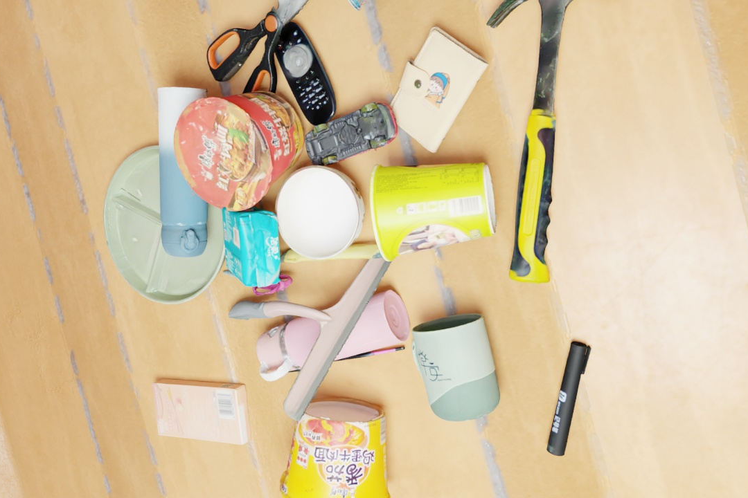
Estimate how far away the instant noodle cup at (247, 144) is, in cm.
78.1
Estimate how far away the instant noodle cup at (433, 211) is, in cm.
70.3
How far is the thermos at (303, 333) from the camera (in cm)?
79.6
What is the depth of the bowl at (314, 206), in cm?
78.3
